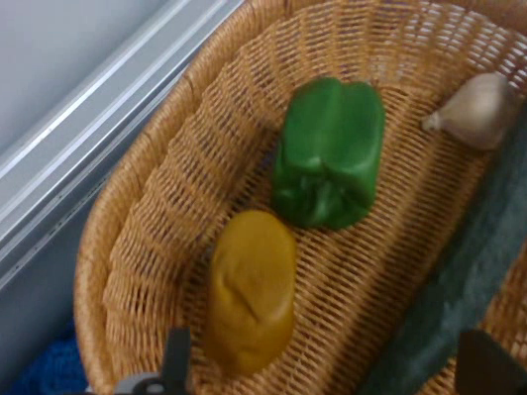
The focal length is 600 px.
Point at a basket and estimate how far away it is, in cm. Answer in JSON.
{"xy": [152, 239], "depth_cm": 36.9}
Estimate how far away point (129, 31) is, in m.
0.499
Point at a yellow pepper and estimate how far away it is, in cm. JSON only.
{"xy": [249, 289], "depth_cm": 31.5}
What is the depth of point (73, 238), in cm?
52.3
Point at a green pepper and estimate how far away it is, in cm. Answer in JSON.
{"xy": [331, 149], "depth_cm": 34.1}
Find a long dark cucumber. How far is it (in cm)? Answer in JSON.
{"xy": [460, 286], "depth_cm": 31.3}
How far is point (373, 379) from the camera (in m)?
0.315
